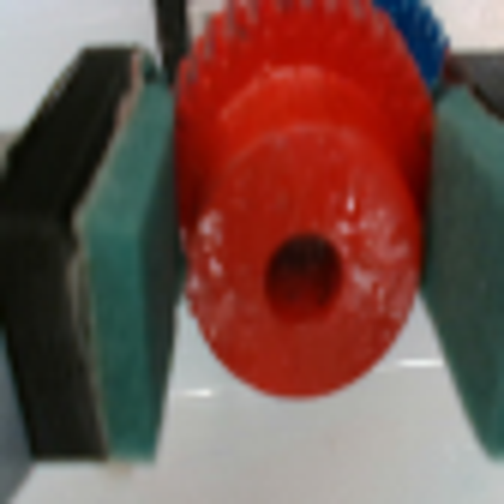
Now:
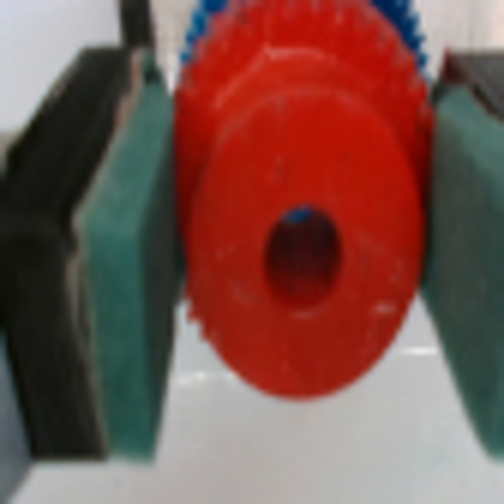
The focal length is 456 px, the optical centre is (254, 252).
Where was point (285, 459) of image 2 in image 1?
[291, 470]
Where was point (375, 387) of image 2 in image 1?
[381, 398]
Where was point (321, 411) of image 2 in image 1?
[328, 422]
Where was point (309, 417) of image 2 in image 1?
[316, 429]
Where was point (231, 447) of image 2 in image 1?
[238, 459]
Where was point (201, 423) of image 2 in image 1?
[208, 435]
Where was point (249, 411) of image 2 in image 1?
[256, 423]
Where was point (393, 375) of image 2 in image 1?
[399, 386]
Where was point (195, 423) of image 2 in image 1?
[202, 435]
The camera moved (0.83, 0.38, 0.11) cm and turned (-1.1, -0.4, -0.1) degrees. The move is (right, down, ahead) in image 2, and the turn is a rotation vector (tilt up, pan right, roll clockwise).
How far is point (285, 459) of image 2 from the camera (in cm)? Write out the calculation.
Same point in image 1: (291, 470)
Lens distortion: too large to triangulate
Depth ≈ 37.3 cm
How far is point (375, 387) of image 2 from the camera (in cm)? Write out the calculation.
Same point in image 1: (381, 398)
Lens distortion: too large to triangulate
Depth ≈ 34.6 cm
